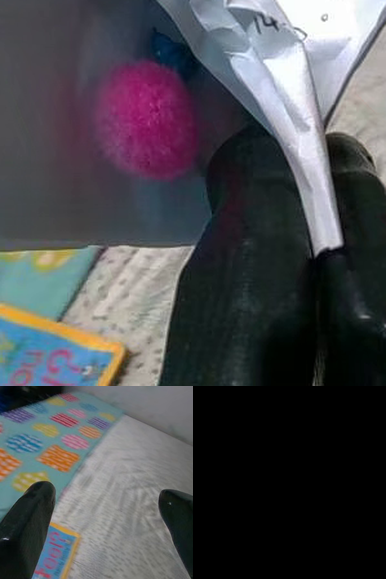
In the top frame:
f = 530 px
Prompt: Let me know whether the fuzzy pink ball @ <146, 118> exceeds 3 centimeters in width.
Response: No

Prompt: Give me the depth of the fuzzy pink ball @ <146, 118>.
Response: 10 centimeters

